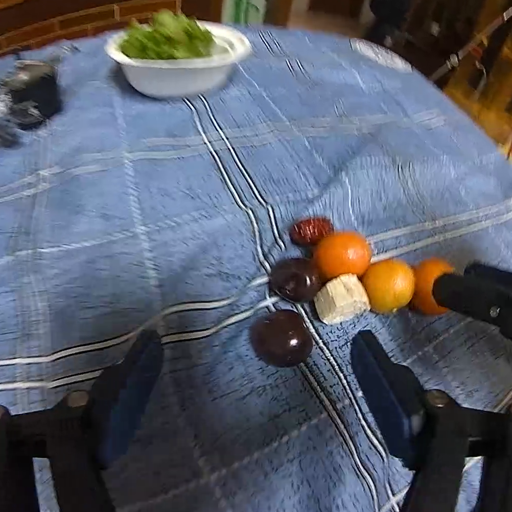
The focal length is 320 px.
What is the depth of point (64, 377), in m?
0.127
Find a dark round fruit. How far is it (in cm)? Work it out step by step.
Position in the image: (280, 339)
Endpoints: (256, 352), (305, 328)
Size in pixels = √((305 − 256)² + (352 − 328)²) = 55 px
True size ≈ 2.7 cm
Distance = focal length × true size ÷ size in pixels = 320 × 2.7 ÷ 55 = 15.7 cm
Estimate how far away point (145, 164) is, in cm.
22.1
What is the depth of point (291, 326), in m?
0.149
